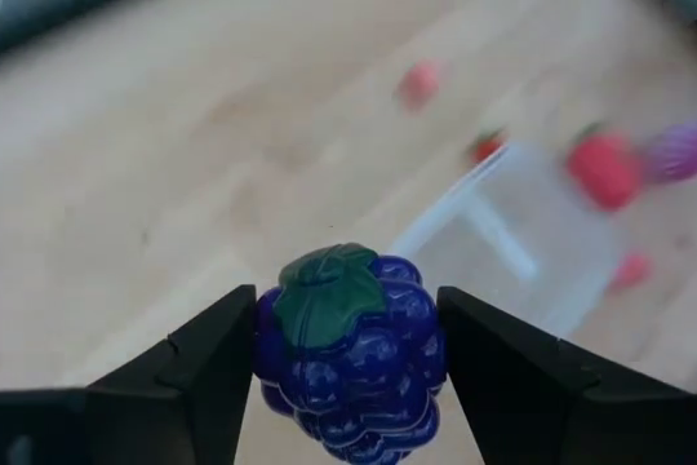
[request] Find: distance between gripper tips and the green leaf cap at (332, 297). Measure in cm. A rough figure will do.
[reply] 2
